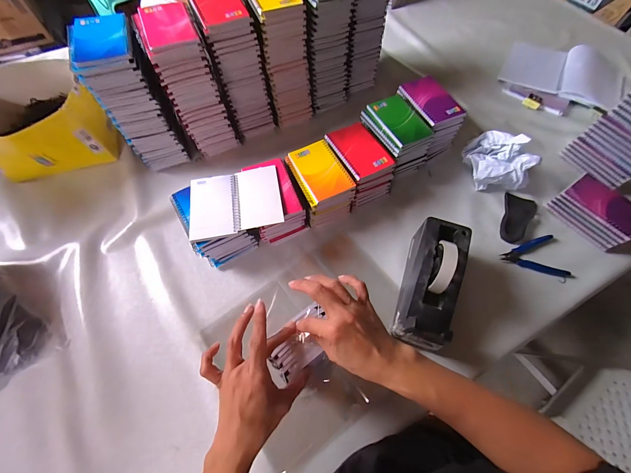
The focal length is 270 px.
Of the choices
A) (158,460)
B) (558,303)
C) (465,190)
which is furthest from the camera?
(465,190)

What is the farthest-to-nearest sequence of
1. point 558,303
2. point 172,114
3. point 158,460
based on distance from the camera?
point 172,114, point 558,303, point 158,460

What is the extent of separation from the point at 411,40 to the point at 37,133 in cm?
93.7

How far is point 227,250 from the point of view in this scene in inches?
19.84

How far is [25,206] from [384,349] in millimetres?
759

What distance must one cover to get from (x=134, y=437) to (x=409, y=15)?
1.248m

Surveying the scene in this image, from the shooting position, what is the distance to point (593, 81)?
75.6 centimetres

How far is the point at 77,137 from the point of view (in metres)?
0.543

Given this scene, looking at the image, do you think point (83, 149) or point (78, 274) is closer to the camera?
point (78, 274)

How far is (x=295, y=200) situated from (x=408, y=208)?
258mm

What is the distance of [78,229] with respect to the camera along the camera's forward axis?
0.571 metres

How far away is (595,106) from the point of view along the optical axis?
2.206 feet

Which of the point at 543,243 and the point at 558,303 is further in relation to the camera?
the point at 543,243

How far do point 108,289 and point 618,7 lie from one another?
2.006 metres

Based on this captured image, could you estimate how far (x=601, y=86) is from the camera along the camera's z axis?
0.732m

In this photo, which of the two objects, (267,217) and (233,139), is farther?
(233,139)

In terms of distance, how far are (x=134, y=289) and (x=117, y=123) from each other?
31.0 cm

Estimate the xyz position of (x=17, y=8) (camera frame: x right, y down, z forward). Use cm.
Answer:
(-136.9, -104.9, 126.1)

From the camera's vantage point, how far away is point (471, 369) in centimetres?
44.8

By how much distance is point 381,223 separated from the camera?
1.909 ft

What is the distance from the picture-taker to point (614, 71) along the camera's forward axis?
0.755m

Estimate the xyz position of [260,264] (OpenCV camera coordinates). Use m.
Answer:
(-0.107, 0.054, 0.535)

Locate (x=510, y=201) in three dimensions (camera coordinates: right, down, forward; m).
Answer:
(0.412, -0.075, 0.581)
